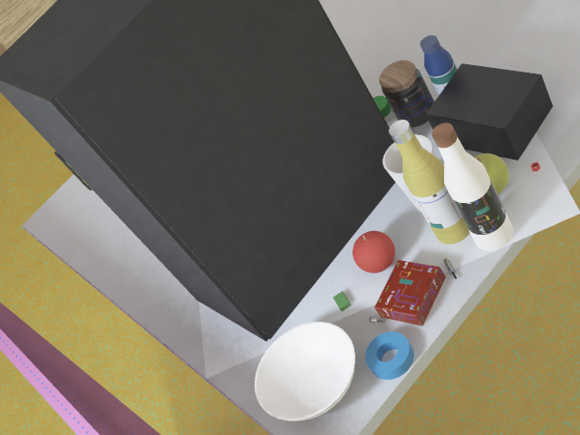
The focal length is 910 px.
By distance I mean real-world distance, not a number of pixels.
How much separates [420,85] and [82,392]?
2.536ft

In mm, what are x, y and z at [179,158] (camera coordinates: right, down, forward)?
(-146, -79, 1215)

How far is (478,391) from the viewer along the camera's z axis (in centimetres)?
224.2

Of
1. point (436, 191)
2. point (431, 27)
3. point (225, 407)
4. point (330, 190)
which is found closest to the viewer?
point (436, 191)

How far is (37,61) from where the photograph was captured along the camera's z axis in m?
1.156

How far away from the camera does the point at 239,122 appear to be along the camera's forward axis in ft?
4.146

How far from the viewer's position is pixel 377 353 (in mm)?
1296

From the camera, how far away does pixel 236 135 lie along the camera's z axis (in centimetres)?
126.7

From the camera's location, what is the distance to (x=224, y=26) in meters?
1.200

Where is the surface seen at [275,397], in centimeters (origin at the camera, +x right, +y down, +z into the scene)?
(-2.0, 26.2, 132.8)

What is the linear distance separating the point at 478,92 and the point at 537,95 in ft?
0.304

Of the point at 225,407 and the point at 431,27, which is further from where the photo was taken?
the point at 225,407

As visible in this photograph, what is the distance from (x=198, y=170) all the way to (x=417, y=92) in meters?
0.467

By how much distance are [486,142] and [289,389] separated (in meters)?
0.495

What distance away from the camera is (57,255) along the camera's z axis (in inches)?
72.15

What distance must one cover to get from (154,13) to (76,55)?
0.108 metres

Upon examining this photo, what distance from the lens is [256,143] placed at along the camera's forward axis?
1.295 meters

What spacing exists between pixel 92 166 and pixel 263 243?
0.284 meters

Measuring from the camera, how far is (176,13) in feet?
3.761

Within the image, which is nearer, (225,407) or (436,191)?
(436,191)

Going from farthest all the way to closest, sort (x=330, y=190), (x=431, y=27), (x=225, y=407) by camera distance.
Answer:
1. (x=225, y=407)
2. (x=431, y=27)
3. (x=330, y=190)

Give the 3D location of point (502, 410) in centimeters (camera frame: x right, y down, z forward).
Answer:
(51.2, 46.5, 217.8)
